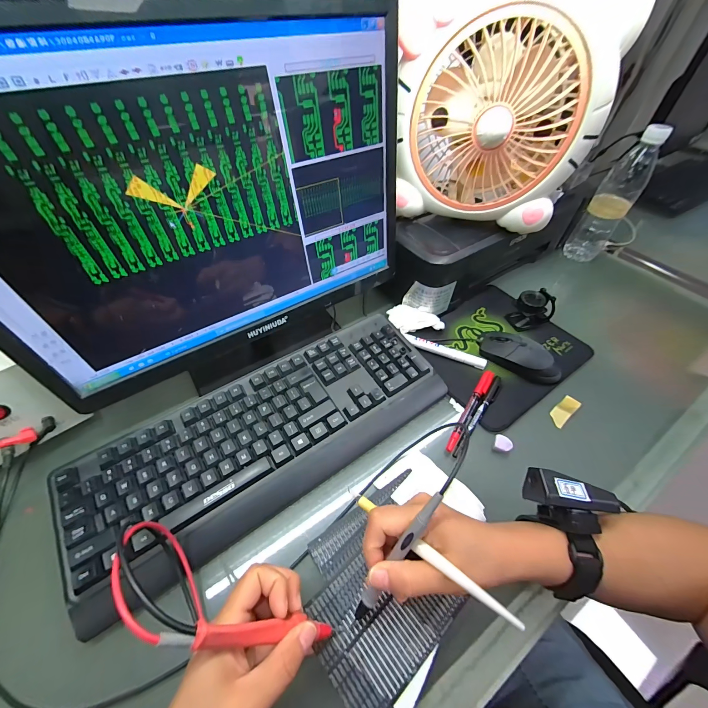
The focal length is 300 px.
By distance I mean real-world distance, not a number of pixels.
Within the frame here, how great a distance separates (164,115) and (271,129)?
8.9 centimetres

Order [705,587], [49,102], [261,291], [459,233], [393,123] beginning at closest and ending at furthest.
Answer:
[49,102]
[705,587]
[393,123]
[459,233]
[261,291]

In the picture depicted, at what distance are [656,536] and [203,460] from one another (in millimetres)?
436

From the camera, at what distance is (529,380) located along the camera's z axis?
1.426ft

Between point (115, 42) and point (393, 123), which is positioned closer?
point (115, 42)

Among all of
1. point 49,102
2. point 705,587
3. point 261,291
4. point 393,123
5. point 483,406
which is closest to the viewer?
point 49,102

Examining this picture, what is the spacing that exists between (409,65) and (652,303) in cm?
70.7

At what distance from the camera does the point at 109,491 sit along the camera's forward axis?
30.0 centimetres

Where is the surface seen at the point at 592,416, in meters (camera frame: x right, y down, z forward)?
(0.323, 0.084, 0.402)

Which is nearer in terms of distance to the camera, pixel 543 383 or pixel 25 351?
pixel 25 351

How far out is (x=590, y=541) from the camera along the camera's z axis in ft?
0.824

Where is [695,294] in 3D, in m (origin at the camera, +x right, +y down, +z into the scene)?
(0.714, -0.125, 0.624)

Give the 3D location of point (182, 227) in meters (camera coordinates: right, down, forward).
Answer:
(-0.165, -0.122, 0.287)

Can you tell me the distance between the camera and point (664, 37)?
3.365 feet

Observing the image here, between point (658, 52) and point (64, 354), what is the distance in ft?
6.226

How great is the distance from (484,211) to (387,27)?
240 millimetres

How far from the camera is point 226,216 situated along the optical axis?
0.302 meters

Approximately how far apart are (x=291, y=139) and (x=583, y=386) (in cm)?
48.4

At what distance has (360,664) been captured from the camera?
0.784 ft

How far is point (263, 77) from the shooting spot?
0.847 ft

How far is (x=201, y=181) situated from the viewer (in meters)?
0.275

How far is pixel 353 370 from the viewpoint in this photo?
40.6 cm

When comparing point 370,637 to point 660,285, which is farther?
point 660,285
